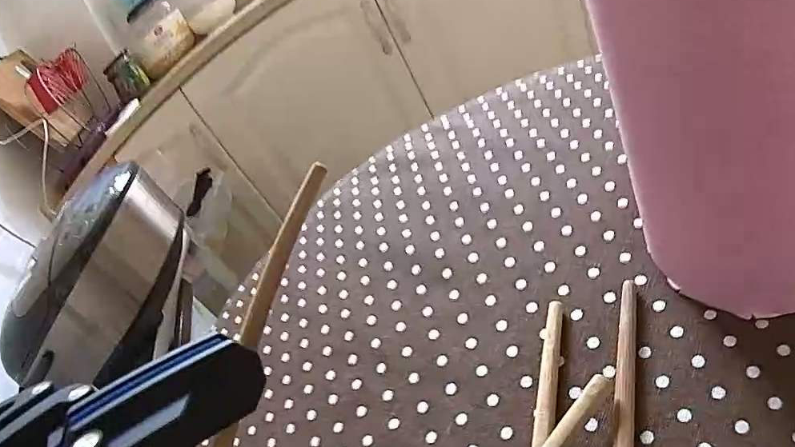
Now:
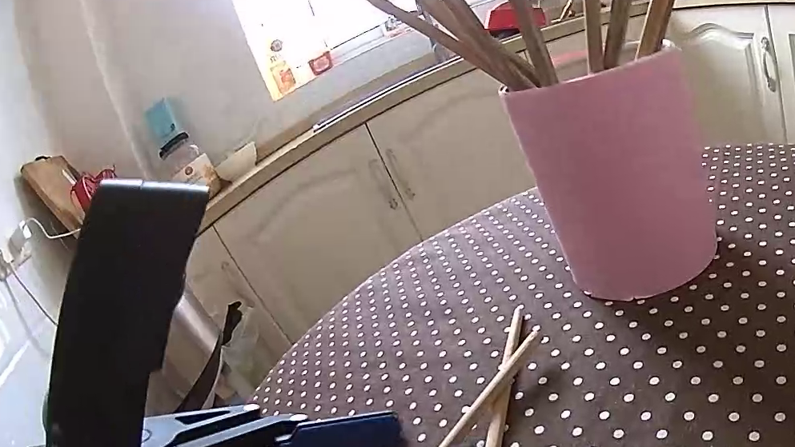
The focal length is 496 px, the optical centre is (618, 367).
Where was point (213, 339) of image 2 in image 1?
[174, 223]
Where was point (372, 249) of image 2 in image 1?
[361, 97]
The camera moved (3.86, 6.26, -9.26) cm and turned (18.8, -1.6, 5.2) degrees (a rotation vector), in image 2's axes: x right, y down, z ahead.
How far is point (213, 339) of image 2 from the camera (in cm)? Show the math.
Same point in image 1: (174, 223)
Lens distortion: too large to triangulate
Depth ~ 57.7 cm
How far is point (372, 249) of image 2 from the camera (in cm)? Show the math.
Same point in image 1: (361, 97)
Lens distortion: too large to triangulate
Depth ~ 108.7 cm
